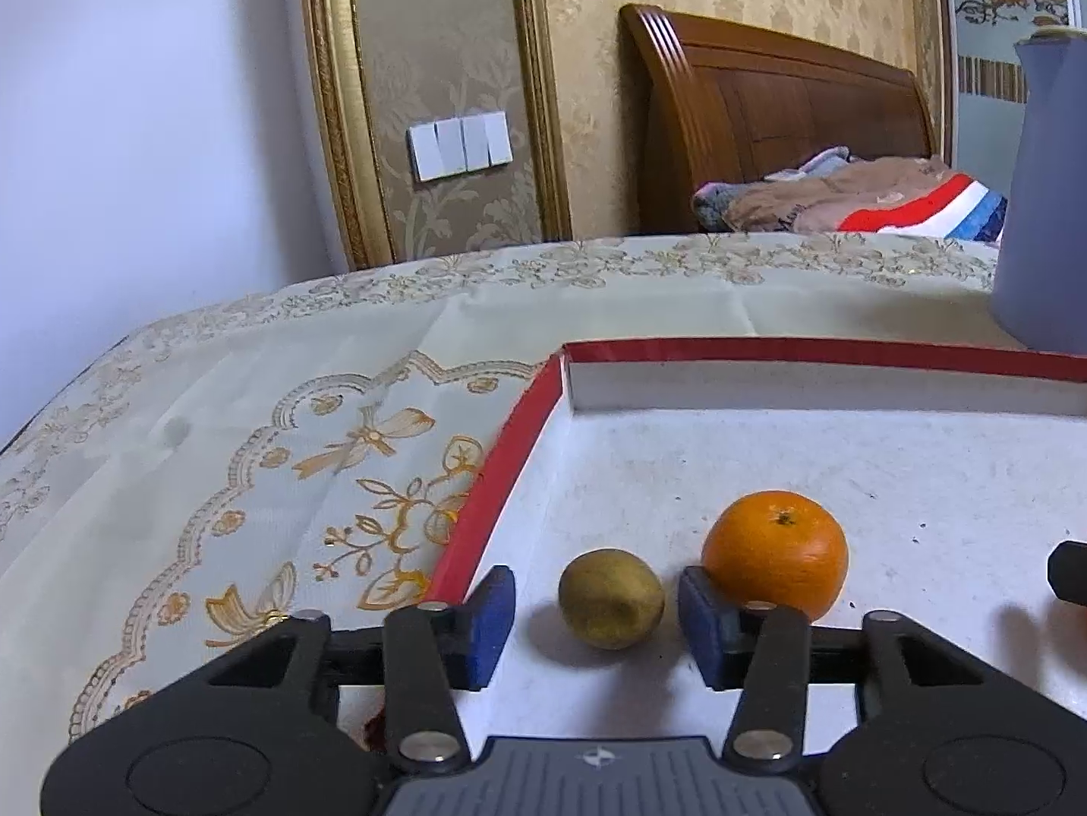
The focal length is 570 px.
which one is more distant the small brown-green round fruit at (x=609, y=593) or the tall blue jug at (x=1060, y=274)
tall blue jug

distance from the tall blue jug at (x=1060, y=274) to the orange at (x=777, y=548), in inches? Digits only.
12.2

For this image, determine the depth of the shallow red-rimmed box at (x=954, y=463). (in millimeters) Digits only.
208

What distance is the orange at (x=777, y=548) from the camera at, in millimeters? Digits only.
145

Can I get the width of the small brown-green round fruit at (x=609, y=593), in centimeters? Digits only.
2.8

